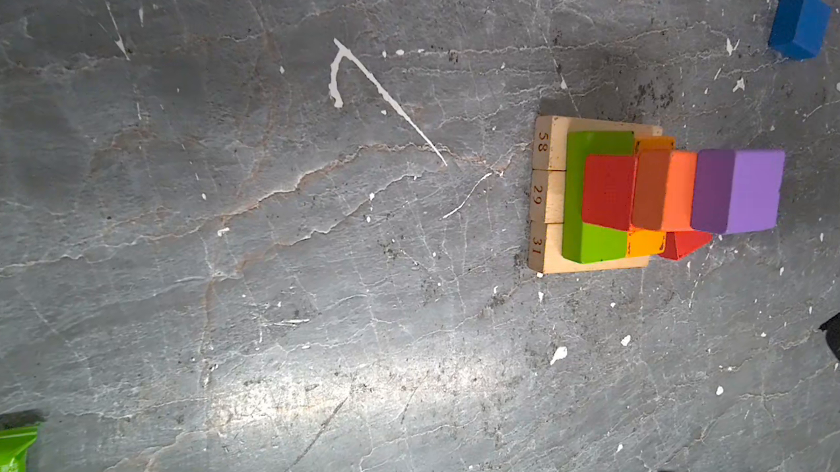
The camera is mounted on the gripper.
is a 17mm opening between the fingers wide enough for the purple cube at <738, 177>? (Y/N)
N.
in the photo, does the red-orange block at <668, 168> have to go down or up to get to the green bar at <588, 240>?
Down.
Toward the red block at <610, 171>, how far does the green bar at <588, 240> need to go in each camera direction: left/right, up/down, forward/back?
Right: 1mm, up: 28mm, back: 25mm.
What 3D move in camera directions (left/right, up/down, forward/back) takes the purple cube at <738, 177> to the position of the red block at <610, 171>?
Left: 34mm, up: 7mm, forward: 31mm.
